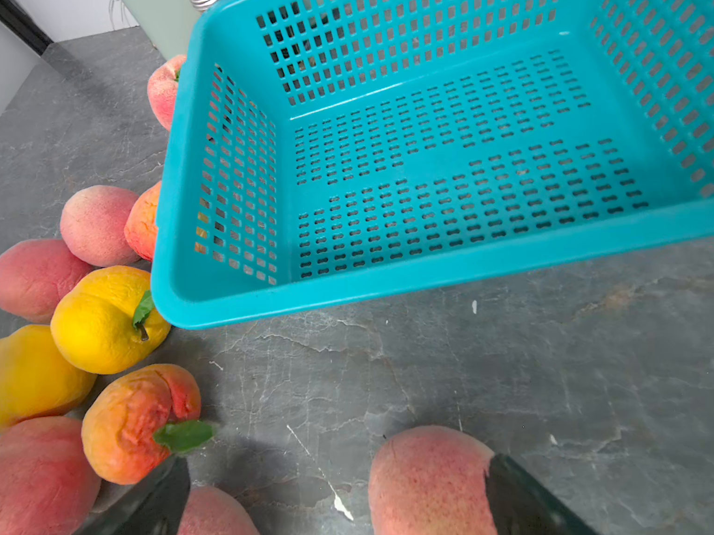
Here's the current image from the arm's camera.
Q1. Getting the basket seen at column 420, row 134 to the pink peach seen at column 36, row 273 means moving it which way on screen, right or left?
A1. left

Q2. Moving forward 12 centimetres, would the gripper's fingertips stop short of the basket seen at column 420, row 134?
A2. yes

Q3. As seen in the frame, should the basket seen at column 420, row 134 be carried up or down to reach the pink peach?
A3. down

